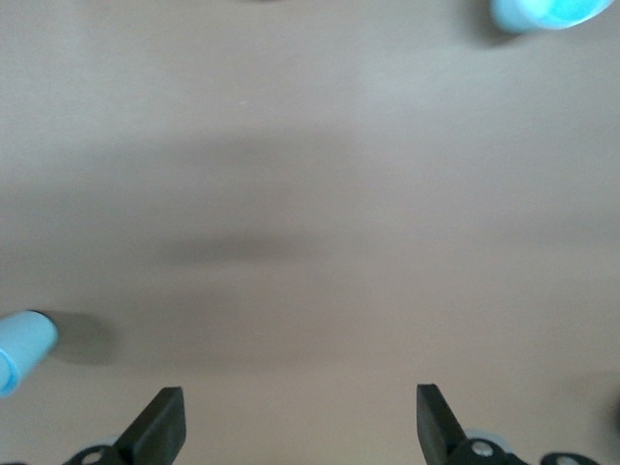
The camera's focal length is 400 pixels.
The distance separating the light-blue cup at (515,15) from the fingertips is 35 centimetres.
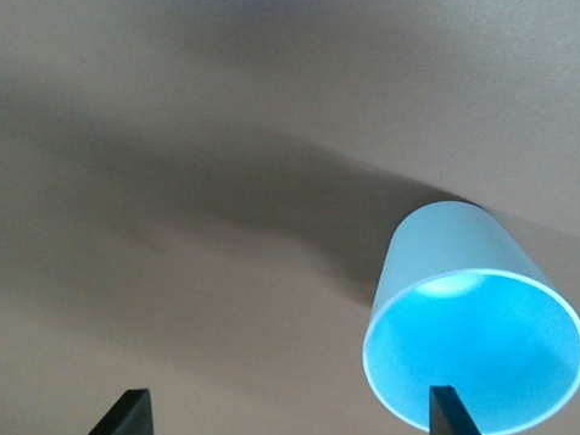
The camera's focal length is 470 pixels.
The distance separating the light-blue cup at (470,319) from the fingertips is 11 centimetres.
